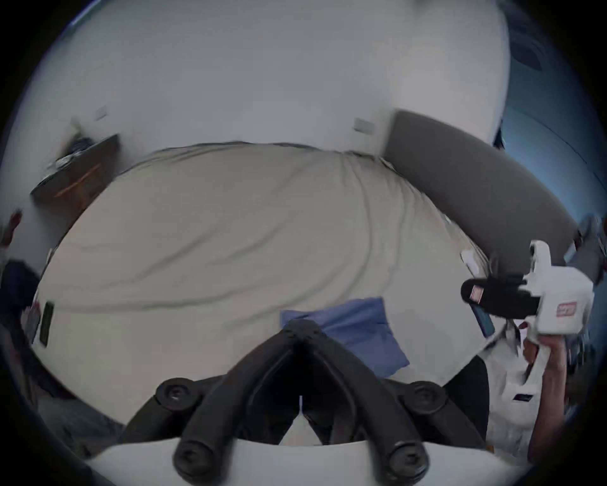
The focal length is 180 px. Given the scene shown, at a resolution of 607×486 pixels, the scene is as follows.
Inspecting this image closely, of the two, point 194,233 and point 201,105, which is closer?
point 194,233

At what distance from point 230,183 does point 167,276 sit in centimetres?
47.2

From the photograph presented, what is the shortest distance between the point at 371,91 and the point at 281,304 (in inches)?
60.95

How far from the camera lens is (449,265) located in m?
0.524

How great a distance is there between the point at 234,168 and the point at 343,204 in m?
0.550

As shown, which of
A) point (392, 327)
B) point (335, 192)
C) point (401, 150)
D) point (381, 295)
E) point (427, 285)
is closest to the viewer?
point (392, 327)

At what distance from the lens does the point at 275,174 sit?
2.583 ft

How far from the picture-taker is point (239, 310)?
1.048 feet

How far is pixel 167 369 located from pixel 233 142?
1.370 m

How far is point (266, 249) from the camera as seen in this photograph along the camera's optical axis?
0.448 meters

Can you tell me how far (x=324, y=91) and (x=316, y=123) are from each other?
0.261 metres

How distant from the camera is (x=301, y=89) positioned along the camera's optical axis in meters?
0.945

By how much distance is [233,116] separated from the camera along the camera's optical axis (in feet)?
3.257

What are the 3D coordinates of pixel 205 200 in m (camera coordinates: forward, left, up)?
(0.566, 0.346, 0.152)

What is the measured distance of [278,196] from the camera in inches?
25.22

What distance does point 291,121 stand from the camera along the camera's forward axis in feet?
3.647

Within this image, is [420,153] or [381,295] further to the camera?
[420,153]

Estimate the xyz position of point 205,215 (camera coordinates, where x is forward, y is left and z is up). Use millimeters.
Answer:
(506, 309, 88)

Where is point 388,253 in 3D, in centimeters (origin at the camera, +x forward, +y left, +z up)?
(50.9, -25.6, -3.1)

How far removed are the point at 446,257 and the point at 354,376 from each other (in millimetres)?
729

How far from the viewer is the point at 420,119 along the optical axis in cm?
88.5

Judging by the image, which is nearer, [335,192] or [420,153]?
[335,192]

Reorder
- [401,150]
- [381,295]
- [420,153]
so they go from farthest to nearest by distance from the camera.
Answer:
[401,150], [420,153], [381,295]
